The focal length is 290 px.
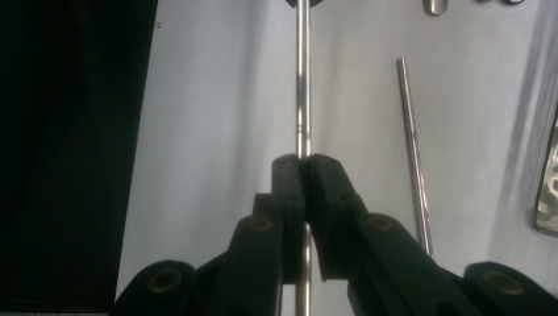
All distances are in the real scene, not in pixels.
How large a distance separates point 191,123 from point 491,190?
185mm

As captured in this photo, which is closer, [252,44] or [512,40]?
[252,44]

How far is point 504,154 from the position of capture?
0.584 ft

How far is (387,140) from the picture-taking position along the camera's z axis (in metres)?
0.17

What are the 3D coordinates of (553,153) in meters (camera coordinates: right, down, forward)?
(0.169, -0.003, 0.175)

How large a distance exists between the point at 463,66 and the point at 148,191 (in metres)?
0.19

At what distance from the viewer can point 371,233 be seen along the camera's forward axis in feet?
0.21

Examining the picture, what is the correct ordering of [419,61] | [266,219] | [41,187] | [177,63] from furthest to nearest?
[41,187]
[419,61]
[177,63]
[266,219]

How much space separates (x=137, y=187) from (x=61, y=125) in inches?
3.90

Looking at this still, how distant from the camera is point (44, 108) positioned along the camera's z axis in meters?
0.19

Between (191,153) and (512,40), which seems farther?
(512,40)

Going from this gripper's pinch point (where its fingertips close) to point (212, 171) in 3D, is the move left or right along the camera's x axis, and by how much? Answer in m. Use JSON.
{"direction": "left", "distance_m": 0.044}

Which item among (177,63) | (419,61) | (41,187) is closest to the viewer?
(177,63)

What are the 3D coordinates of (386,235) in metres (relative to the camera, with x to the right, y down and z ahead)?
(0.024, 0.017, 0.065)

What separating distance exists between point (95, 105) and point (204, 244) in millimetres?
127

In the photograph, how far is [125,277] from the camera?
0.15m

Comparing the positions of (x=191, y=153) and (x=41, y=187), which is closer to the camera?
(x=191, y=153)

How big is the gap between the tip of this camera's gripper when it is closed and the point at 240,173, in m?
0.05

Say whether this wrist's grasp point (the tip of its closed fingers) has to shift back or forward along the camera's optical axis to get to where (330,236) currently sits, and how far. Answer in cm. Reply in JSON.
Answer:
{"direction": "back", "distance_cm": 3.9}

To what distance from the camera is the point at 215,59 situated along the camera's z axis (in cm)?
14.7

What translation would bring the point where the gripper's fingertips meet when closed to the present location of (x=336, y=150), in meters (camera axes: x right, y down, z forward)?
(0.024, -0.011, 0.049)

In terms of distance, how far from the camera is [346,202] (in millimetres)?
73

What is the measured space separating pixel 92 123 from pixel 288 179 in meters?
0.18

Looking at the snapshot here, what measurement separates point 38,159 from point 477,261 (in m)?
0.30

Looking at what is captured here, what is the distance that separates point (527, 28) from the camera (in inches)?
6.85

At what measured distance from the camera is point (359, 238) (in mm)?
66

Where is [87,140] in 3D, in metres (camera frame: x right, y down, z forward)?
(-0.134, -0.013, 0.199)
